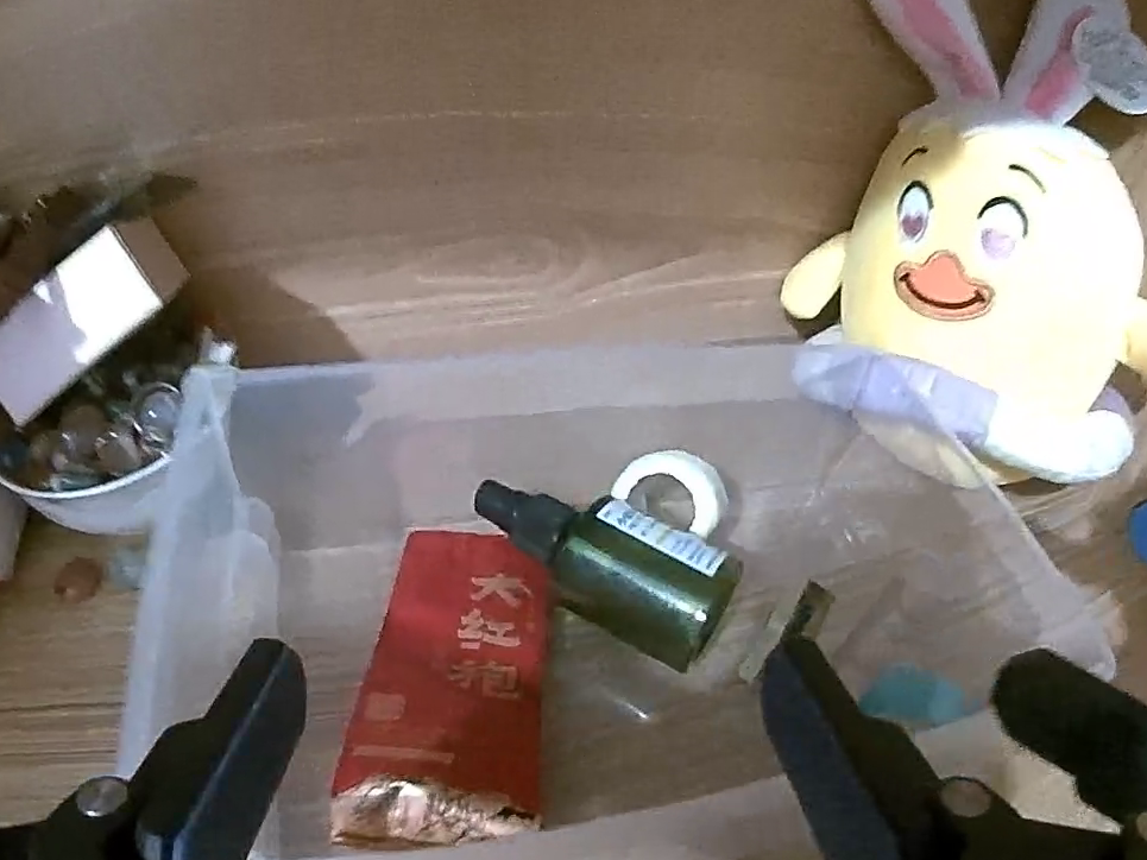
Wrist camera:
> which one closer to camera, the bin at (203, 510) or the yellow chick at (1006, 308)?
bin
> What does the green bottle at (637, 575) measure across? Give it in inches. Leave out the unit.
1.6
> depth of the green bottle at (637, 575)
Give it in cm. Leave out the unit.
22.0
